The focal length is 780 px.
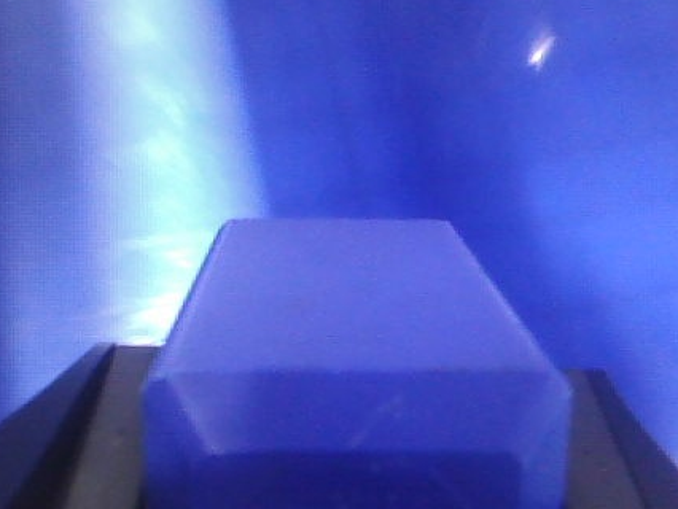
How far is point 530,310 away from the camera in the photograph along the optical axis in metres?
0.287

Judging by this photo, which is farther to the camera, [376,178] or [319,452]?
[376,178]

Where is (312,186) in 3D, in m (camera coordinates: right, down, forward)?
(-0.010, -0.026, 0.300)

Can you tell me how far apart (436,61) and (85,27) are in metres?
0.143

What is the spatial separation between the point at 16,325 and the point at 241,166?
9.9 cm

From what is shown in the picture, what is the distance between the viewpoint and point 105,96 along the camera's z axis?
1.018 ft

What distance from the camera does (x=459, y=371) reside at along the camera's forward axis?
7.9 cm

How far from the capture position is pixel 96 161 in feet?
0.991

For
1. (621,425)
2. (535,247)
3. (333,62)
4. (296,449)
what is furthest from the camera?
(333,62)

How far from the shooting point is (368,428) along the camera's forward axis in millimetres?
75

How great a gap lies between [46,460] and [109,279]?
0.215 meters

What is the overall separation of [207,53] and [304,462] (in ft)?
0.876

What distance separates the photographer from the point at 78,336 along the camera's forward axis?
0.921ft

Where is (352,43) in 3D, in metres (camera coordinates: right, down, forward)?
(0.006, -0.086, 0.318)

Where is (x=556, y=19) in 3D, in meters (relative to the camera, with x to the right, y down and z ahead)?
(0.088, -0.095, 0.320)

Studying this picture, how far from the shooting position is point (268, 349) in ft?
0.273

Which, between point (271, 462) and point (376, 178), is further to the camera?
point (376, 178)

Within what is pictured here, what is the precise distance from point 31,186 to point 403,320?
0.245m

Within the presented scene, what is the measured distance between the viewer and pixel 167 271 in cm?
28.9

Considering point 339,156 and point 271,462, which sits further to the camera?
point 339,156

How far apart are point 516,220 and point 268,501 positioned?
0.236 metres

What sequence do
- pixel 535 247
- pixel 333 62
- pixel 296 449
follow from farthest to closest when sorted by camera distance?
pixel 333 62 → pixel 535 247 → pixel 296 449

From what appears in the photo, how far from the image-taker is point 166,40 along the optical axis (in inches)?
12.51
